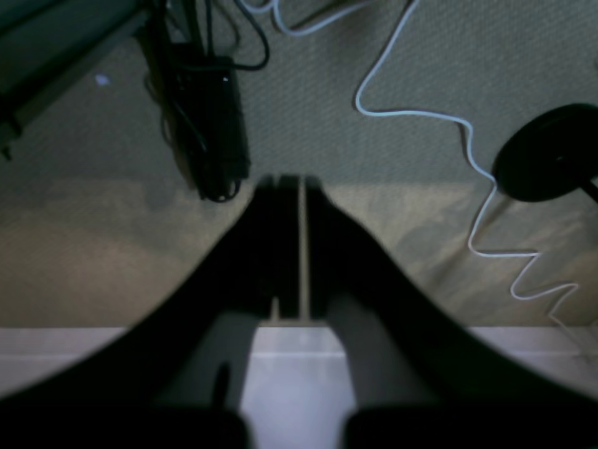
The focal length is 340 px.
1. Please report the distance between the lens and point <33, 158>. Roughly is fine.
53 centimetres
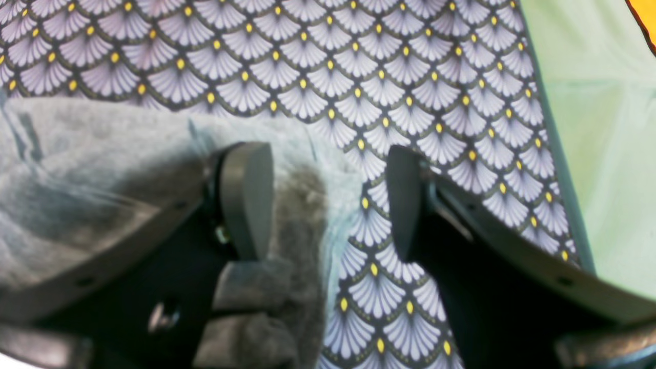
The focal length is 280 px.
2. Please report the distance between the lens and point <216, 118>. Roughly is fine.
13 centimetres
